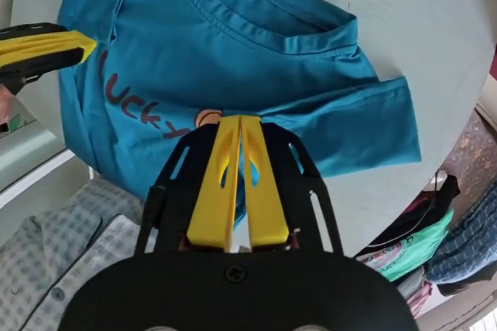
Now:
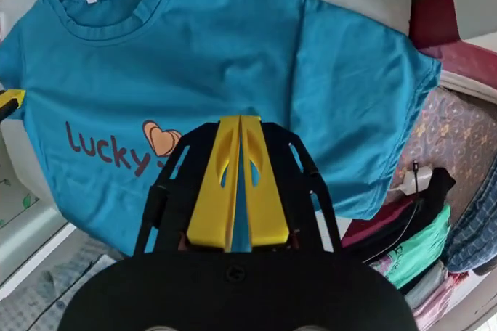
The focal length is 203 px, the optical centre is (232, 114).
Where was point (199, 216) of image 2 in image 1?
on the gripper
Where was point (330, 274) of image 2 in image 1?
on the gripper
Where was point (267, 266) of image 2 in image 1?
on the gripper
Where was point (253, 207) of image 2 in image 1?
on the gripper
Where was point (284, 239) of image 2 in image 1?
on the gripper
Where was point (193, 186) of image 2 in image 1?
on the gripper
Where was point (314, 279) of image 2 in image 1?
on the gripper
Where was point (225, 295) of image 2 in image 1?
on the gripper
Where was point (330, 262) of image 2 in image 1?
on the gripper
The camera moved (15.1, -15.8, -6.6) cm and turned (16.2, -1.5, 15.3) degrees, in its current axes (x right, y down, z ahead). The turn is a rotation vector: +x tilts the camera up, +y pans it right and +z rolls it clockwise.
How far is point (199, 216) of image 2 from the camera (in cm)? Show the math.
Match in image 1: it moves with the camera, so can't triangulate
Depth ≈ 6.5 cm
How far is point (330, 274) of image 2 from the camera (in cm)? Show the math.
Match in image 1: it moves with the camera, so can't triangulate
Depth ≈ 4.1 cm
